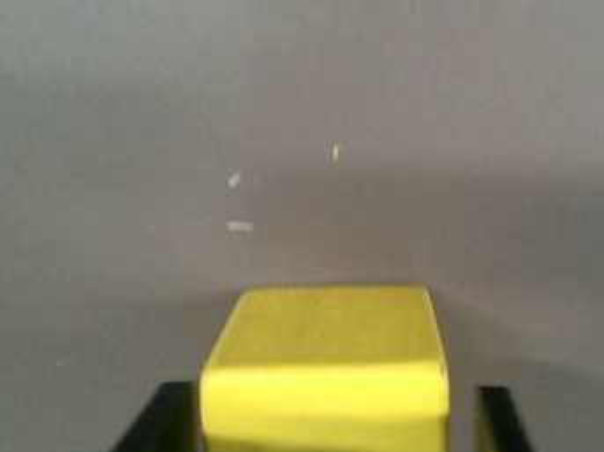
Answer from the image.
- Quick check: how far is the spot at <368, 361> from the spot at <203, 90> in centimetres? A rough figure will do. Reply in plain English.
- Approximately 8 centimeters.
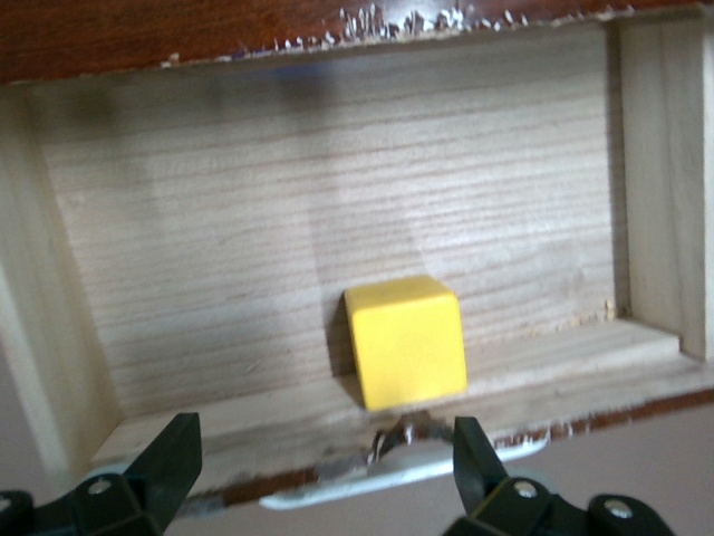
- Quick check: how far is the spot at <80, 229> from the spot at <432, 414> in centimetres? A rough figure will do. Reply in plain English.
- Approximately 20 centimeters.
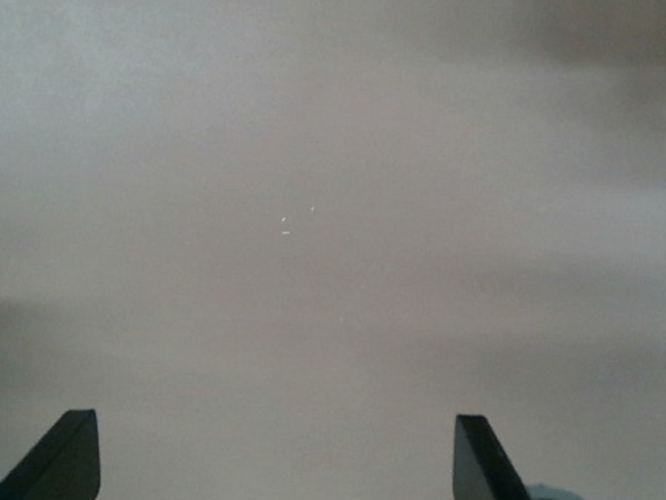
- Quick check: how far is the spot at <381, 201> from the spot at <408, 328> in centimetres? A rough figure will do. Reply in plain English.
- Approximately 12 centimeters.
